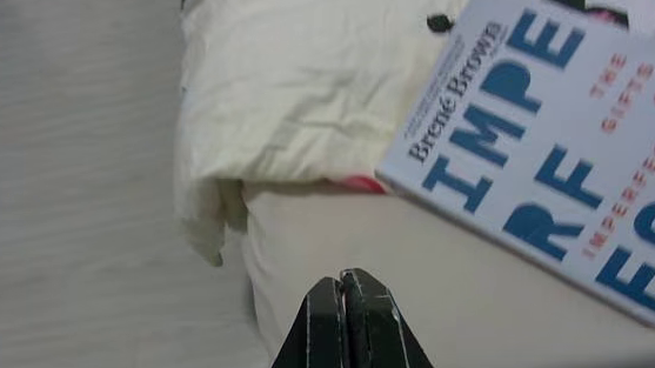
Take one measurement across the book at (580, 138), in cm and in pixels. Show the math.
Real span ~ 14.1 cm
Edge pixels: (519, 253), (636, 35)
Apparent span = sqrt((636 - 519)**2 + (253 - 35)**2) = 247 px
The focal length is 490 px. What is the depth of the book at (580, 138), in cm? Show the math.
Distance = focal length * real span / apparent span = 490 * 14.1 / 247 = 28.0 cm
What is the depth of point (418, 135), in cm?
33.4
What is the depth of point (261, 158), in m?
0.354
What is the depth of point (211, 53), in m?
0.417
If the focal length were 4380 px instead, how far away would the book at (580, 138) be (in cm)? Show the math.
Distance = focal length * real span / apparent span = 4380 * 14.1 / 247 = 250.0 cm
